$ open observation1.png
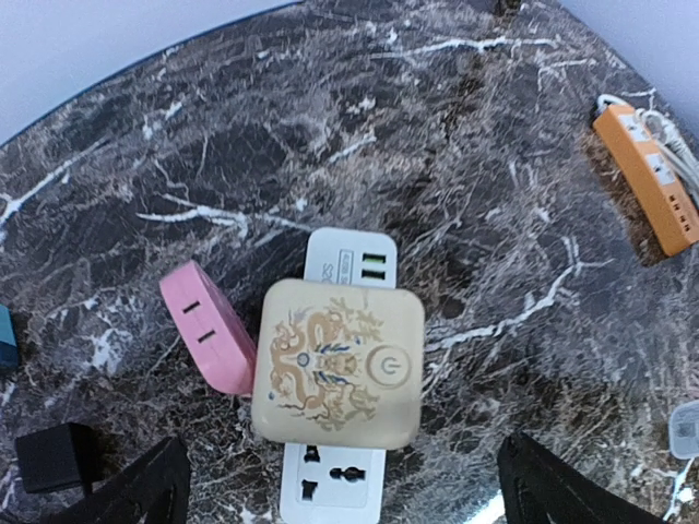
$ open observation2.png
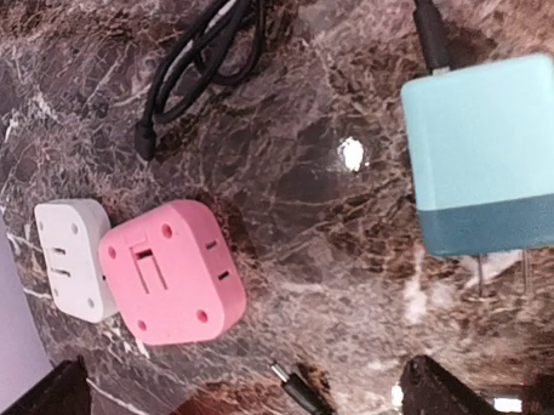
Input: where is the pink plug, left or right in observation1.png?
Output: Left.
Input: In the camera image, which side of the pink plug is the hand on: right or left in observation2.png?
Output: Right.
